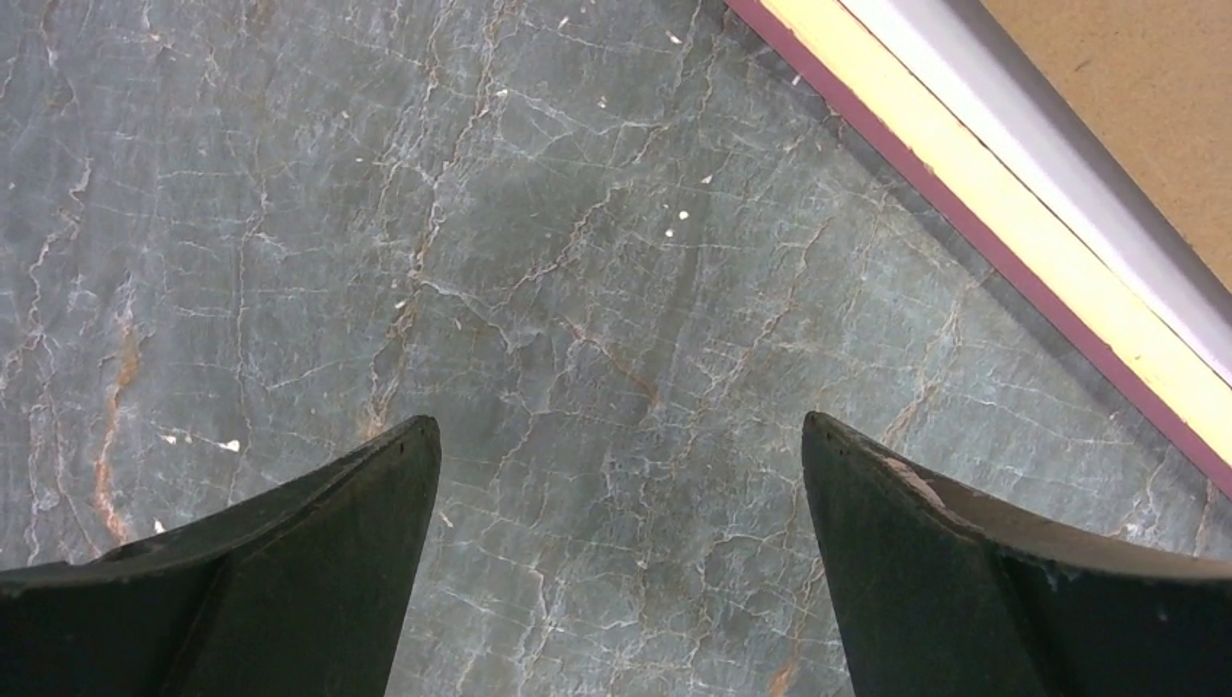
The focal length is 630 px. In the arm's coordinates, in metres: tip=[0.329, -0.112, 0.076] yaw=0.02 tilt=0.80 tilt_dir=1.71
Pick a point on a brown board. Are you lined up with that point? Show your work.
Brown board: at (1131, 57)
Where the gripper would land if it went straight down: (644, 388)
Gap right in the picture ≈ 0.147 m
Gap up in the picture ≈ 0.101 m
Picture right, in the arm's axes = (cos(yaw), sin(yaw)) = (cos(0.02), sin(0.02)) = (1.000, 0.020)
Picture up, in the arm's axes = (-sin(yaw), cos(yaw)) = (-0.020, 1.000)
Move = gap right × picture right + gap up × picture up = 0.147 × (1.000, 0.020) + 0.101 × (-0.020, 1.000) = (0.145, 0.104) m
Goal = tip + move = (0.329, -0.112) + (0.145, 0.104) = (0.474, -0.008) m
Length of the move = √(0.145² + 0.104²) = 0.178 m
Lined up (within 0.02 m)? 0.178 ≥ 0.02, so no
